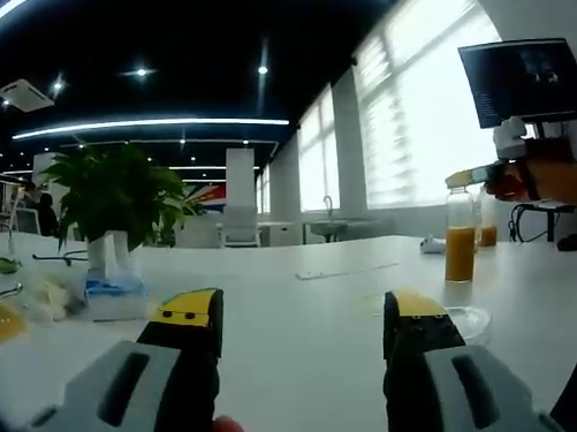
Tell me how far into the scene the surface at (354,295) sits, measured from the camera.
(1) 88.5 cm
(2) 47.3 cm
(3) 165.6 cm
(2) 47.3 cm
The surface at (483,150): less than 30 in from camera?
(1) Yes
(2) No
(2) No
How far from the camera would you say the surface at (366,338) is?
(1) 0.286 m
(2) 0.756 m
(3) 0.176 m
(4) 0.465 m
(1) 0.286 m
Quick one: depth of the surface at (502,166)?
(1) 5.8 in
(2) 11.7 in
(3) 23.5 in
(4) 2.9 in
(2) 11.7 in
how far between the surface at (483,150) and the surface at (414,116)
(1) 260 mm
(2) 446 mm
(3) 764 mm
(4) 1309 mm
(3) 764 mm
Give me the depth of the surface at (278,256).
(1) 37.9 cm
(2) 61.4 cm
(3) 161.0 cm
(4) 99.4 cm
(4) 99.4 cm
